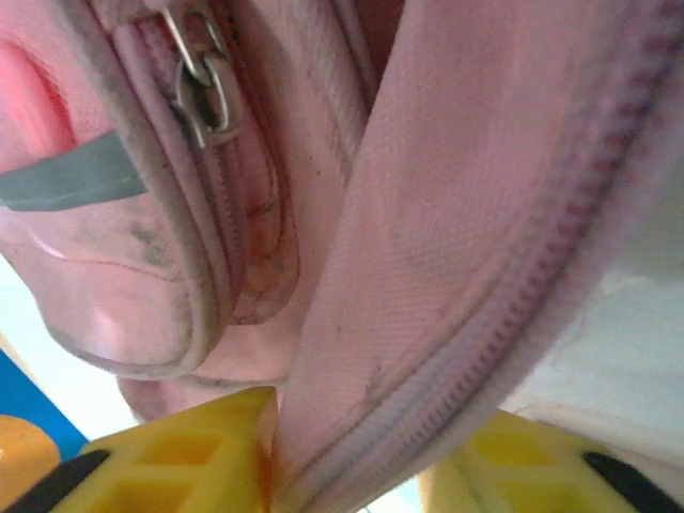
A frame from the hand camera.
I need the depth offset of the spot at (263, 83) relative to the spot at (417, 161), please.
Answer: I'd say 28 mm.
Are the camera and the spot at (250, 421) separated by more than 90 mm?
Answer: nope
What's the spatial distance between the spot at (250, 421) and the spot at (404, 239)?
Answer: 42 mm
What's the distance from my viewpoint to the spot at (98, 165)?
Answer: It's about 80 mm away.
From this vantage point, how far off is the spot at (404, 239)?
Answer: 64 mm from the camera.
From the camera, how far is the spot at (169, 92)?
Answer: 74 mm.
